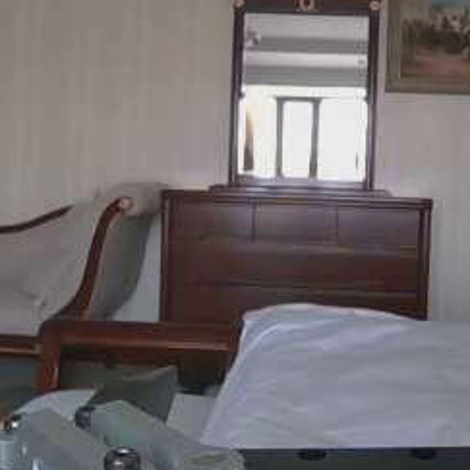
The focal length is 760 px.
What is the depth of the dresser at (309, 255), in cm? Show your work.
Real size: about 113.9 cm
Edges: (163, 255), (428, 255)
Size in the image = 428 - 163 = 265 px
Distance from the camera = focal length * real size / size in the image = 760 * 113.9 / 265 = 326.7 cm
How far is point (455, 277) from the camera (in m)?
3.754
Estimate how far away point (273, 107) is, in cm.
370.5
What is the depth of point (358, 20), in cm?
367.4
